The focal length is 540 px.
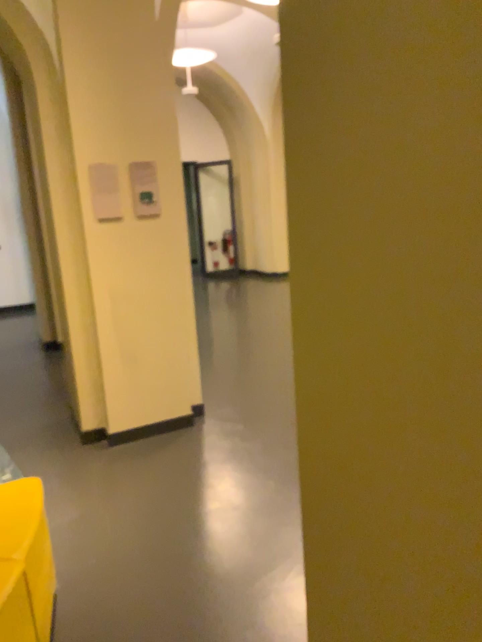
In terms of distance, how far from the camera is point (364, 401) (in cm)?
59

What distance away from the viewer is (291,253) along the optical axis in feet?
2.24

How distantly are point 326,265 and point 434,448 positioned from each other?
23 cm

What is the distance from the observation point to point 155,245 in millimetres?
3318

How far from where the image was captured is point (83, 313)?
10.8ft

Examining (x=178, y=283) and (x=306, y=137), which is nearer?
(x=306, y=137)

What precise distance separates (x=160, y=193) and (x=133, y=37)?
0.86 meters

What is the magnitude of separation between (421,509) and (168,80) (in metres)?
3.06

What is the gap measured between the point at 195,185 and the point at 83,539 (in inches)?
85.5

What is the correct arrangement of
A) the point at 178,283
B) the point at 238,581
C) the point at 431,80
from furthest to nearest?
the point at 178,283 → the point at 238,581 → the point at 431,80

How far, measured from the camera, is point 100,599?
81.2 inches

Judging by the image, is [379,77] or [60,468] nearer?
[379,77]

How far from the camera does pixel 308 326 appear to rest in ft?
2.21

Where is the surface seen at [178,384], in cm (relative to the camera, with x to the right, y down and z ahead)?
(-40, 46, 354)

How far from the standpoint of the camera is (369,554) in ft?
2.05

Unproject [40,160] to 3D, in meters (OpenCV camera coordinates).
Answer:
(-1.18, -0.90, 3.19)

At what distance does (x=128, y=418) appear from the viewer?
343 centimetres

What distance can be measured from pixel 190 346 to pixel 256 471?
100cm

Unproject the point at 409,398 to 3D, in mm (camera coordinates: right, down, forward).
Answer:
(164, 82, 524)

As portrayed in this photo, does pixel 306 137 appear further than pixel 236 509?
No

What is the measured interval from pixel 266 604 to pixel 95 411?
180cm

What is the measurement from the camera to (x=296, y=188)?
25.9 inches

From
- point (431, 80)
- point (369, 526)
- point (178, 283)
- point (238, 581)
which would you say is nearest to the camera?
point (431, 80)
